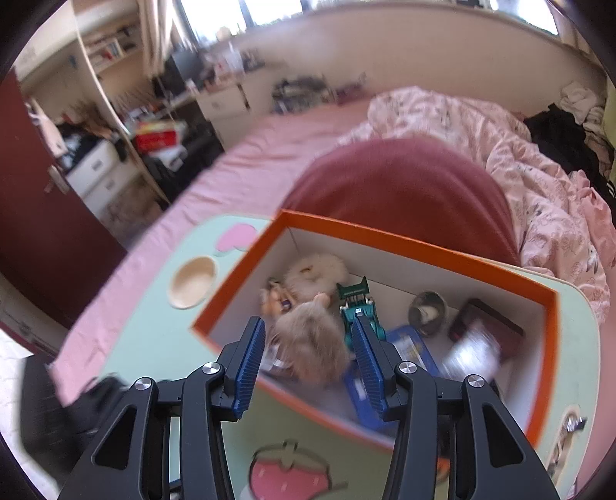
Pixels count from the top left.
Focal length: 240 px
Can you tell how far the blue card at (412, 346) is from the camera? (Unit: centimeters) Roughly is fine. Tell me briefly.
The camera is separated from the blue card at (412, 346) by 16 centimeters.
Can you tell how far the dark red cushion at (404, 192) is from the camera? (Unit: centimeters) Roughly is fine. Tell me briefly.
The camera is separated from the dark red cushion at (404, 192) by 22 centimeters.
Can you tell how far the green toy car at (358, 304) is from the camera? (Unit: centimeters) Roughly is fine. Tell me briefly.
The camera is separated from the green toy car at (358, 304) by 19 centimeters.
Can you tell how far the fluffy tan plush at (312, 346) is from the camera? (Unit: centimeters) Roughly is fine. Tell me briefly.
The camera is separated from the fluffy tan plush at (312, 346) by 15 centimeters.
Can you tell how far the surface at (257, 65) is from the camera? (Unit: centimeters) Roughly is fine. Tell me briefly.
The camera is separated from the surface at (257, 65) by 109 centimeters.
